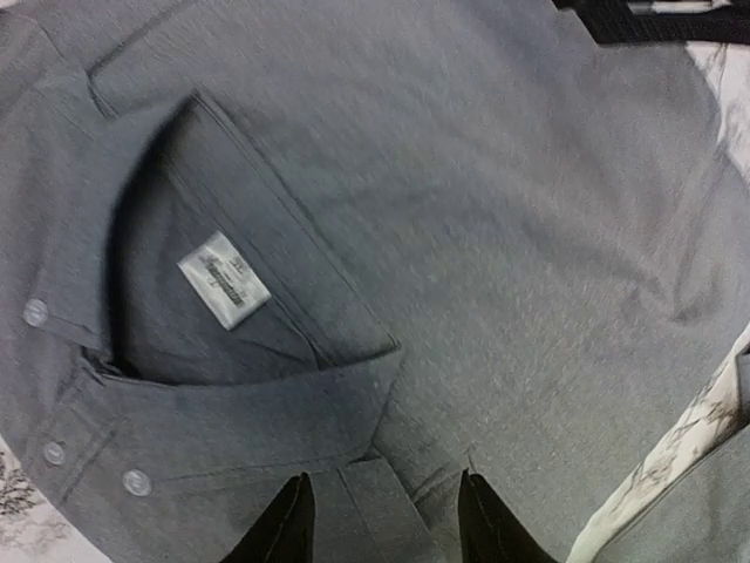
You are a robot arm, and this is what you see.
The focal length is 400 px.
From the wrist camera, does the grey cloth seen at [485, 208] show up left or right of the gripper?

right

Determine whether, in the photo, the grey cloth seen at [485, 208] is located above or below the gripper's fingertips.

above

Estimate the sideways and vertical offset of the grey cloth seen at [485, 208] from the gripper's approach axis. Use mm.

right: 45 / up: 49

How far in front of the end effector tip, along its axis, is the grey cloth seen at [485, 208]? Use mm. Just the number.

108

